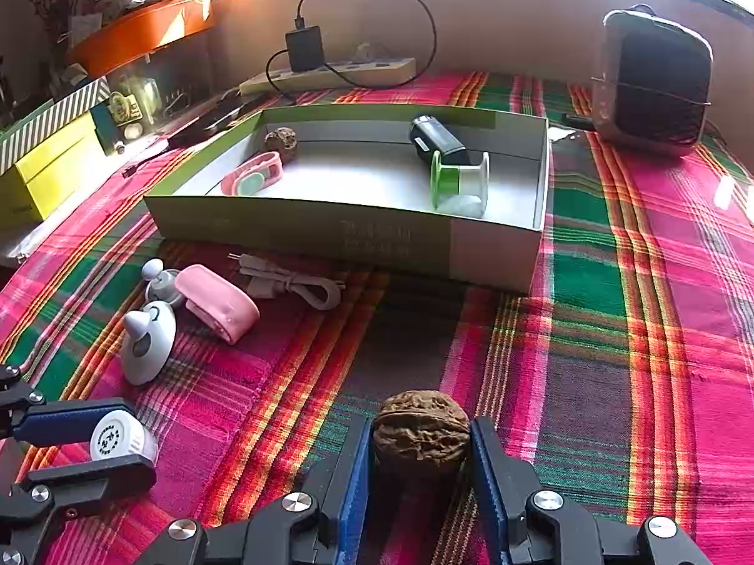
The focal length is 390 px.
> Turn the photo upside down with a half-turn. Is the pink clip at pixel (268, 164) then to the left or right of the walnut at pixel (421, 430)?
right
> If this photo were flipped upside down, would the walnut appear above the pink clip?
yes
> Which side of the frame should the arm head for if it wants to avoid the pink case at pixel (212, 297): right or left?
right
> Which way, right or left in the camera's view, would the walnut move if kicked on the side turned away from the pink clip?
left
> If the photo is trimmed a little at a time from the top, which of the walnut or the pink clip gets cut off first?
the pink clip
